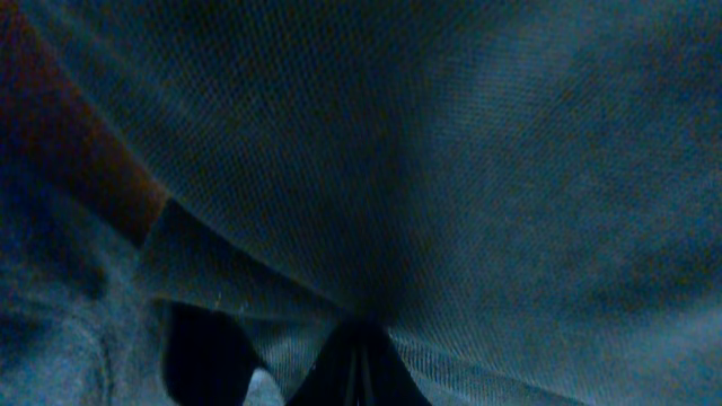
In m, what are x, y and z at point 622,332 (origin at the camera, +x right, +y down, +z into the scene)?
(0.067, 0.033, 0.092)

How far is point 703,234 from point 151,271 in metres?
0.132

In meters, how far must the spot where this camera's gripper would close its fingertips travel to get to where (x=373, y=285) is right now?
0.016

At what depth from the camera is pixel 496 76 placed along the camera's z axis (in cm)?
7.3

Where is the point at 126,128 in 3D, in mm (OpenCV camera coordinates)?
(-50, -16, 79)

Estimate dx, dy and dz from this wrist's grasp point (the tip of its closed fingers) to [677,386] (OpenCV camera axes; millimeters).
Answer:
(86, 15, 3)

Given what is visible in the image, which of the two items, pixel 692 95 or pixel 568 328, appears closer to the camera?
pixel 692 95

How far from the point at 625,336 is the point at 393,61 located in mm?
90

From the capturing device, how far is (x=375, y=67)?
2.79 inches

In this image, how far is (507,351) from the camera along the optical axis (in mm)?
93

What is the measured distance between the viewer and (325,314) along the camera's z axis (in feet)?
0.309

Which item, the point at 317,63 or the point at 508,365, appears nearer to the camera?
the point at 317,63

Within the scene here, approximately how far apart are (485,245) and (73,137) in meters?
0.099

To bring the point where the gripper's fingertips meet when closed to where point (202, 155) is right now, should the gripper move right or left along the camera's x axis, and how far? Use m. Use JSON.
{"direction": "left", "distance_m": 0.033}

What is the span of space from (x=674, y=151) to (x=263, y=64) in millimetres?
86

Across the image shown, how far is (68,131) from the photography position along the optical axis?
0.083 m

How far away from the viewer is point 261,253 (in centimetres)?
8.7

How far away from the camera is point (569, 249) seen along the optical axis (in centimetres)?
8.6

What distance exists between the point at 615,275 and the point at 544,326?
2.1 centimetres

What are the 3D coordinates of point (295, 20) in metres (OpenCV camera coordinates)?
(-0.011, -0.033, 0.067)

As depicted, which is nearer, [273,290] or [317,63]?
[317,63]

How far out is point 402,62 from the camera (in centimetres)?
7.1

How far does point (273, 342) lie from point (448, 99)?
0.263 feet

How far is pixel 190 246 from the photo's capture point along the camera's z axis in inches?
3.61
